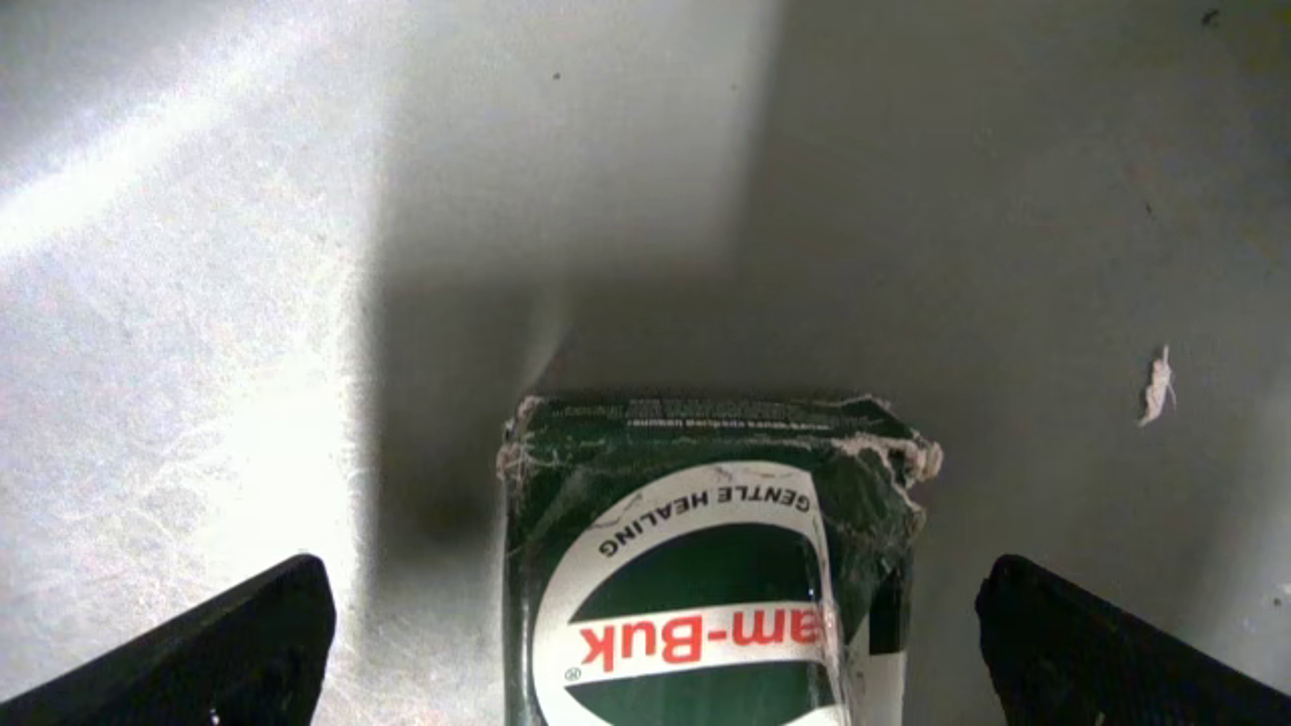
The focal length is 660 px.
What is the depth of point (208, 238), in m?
0.098
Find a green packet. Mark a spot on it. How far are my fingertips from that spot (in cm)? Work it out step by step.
Where the fingertips would meet: at (644, 596), depth ≈ 9.5 cm
Green packet: at (715, 521), depth ≈ 8.7 cm
Forward = object depth - fingertip depth = 8.7 - 9.5 = -0.8 cm
Right of the fingertips ≈ 0.9 cm
Down from the fingertips ≈ -1.3 cm
Total distance = √(forward² + right² + down²) = √((-0.8)² + 0.9² + (-1.3)²) = 1.8 cm
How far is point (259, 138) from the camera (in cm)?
9.6
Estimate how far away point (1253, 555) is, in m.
0.131
